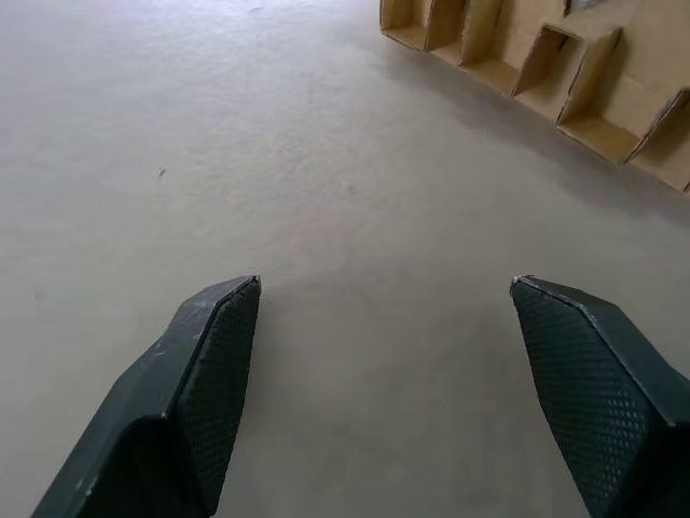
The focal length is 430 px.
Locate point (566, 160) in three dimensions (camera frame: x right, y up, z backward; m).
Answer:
(0.081, 0.038, -0.154)

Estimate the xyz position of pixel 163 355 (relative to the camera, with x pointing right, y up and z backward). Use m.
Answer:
(-0.029, -0.015, -0.066)

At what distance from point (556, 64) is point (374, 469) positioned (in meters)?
0.148

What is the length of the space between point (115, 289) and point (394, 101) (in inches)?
4.81

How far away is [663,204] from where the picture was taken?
0.143 metres

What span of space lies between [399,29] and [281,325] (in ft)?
0.486

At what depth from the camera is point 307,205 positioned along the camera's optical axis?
0.127m

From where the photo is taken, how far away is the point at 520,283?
94 millimetres

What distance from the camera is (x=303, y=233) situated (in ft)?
0.396

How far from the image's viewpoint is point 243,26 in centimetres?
20.0

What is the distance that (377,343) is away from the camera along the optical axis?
0.101m

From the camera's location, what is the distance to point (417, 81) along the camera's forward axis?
180 mm

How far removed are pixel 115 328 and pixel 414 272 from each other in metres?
0.075

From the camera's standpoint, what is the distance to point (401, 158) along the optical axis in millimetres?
145

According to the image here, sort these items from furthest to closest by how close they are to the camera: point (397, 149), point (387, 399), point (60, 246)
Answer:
point (397, 149) > point (60, 246) > point (387, 399)

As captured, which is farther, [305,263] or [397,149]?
[397,149]

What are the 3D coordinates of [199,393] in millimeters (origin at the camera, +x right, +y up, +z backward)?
(-22, -20, -64)

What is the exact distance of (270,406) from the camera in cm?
9.1

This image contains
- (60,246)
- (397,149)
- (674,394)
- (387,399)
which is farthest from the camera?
(397,149)

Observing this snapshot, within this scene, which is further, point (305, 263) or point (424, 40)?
point (424, 40)

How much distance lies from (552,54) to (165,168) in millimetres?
139

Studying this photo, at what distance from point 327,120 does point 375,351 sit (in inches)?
3.66

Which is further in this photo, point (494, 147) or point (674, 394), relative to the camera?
point (494, 147)
